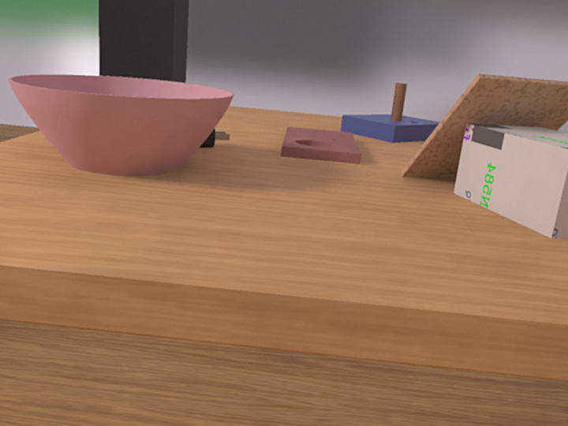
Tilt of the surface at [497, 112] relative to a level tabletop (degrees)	47
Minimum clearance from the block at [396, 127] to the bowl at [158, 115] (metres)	0.271
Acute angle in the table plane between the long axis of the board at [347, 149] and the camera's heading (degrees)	1
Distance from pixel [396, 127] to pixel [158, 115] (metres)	0.378
